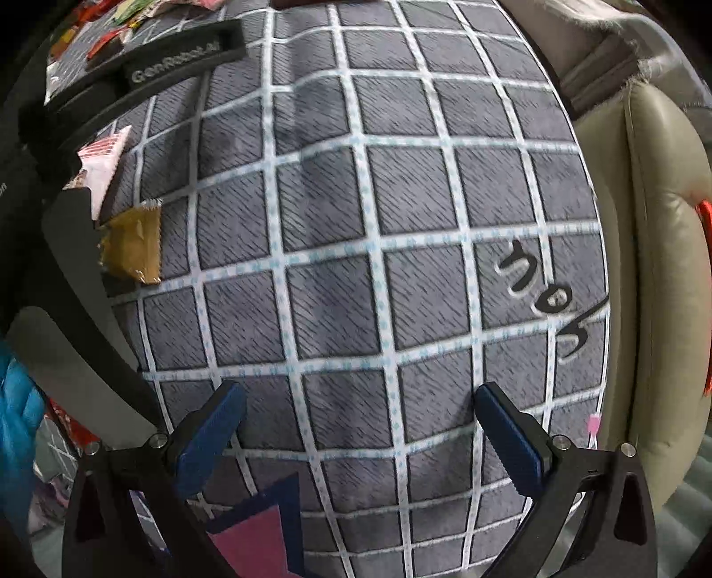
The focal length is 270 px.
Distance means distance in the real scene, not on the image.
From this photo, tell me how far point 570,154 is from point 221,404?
0.659ft

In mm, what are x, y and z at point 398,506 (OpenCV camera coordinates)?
(21, 105, 112)

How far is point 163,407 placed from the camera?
0.361 ft

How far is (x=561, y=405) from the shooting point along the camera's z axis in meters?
0.108

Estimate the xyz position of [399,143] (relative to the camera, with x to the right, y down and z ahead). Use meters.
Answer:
(0.017, -0.065, 0.098)

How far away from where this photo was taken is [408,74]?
94 mm

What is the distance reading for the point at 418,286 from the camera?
0.103 meters

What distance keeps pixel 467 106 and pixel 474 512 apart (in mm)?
214

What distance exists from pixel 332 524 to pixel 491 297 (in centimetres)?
14.2

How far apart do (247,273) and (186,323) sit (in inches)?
1.55

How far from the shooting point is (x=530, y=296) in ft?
0.341

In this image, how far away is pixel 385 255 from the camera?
0.335 feet

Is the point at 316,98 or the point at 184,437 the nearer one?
the point at 184,437

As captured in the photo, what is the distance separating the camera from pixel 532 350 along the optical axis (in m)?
0.106

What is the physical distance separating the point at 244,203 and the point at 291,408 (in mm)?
88

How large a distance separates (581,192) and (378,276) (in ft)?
0.385

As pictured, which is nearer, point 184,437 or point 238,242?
point 184,437

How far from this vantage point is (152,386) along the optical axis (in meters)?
0.109

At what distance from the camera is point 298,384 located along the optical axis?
0.352 feet

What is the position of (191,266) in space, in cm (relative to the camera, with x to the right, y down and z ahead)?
(-7.3, -1.6, 10.4)
